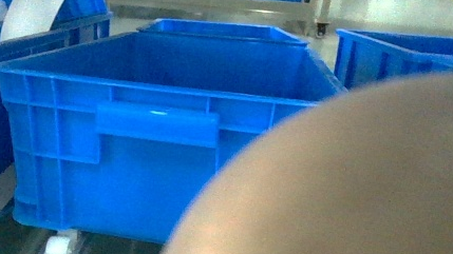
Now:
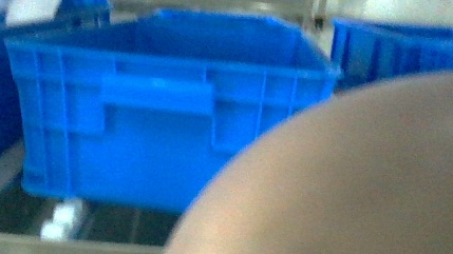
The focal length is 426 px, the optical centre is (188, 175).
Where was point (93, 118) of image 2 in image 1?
[88, 147]
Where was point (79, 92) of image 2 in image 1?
[73, 118]
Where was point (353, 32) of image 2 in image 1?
[358, 43]
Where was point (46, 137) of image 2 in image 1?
[38, 166]
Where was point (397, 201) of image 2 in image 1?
on the gripper
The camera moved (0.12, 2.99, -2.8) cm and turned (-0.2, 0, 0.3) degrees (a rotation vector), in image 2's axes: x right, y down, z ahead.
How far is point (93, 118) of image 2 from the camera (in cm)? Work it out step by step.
Same point in image 1: (88, 147)
Lens distortion: small
With the camera's turn undone = (88, 147) rotated by (0.2, 0, -0.3) degrees = (88, 146)
Parallax in y = 146 - 118 = 28 px
Pixels from centre = 146 - 175 = -29 px
Depth = (focal length · move down - pixels from centre · move ahead) / parallax = (426 · 2.99 - (-29) · (-2.8)) / 28 = (1273.74 - 81.2) / 28 = 1192.54 / 28 = 42.6 cm
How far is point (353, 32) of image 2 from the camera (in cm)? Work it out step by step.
Same point in image 1: (358, 43)
Lens distortion: small
With the camera's turn undone = (358, 43) rotated by (0.2, 0, -0.3) degrees = (357, 40)
Parallax in y = 40 - 32 = 8 px, too small to triangulate
Depth by eye ≈ 103.9 cm
